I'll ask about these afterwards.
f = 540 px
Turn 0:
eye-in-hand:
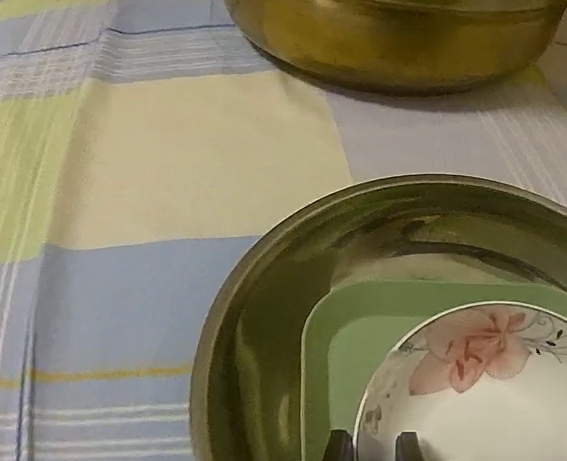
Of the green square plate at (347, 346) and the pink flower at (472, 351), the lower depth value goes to the pink flower.
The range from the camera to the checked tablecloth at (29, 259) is 26.4 centimeters.
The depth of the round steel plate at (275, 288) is 21.3 centimeters.
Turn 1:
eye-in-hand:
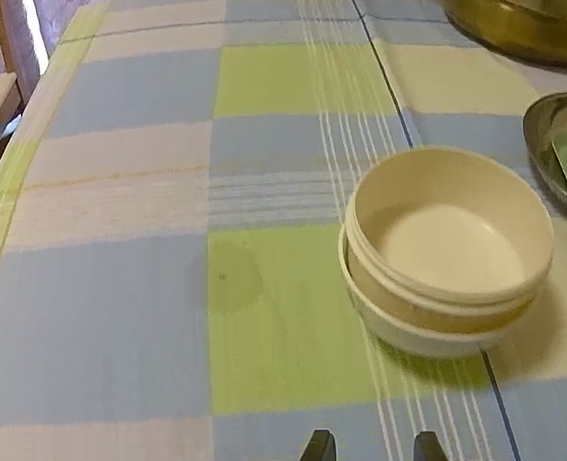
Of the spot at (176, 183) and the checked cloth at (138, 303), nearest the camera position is the checked cloth at (138, 303).
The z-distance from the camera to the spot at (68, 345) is 34.2 centimeters.
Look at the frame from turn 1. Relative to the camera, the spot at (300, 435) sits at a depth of 29.5 centimeters.
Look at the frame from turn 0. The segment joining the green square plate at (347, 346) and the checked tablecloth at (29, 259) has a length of 17.2 centimeters.
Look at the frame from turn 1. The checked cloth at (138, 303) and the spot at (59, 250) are 9.2 centimeters apart.
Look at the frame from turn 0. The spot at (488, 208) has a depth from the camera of 24.1 centimeters.
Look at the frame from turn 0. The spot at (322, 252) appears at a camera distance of 22.4 centimeters.
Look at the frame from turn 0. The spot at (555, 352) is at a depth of 17.0 centimeters.
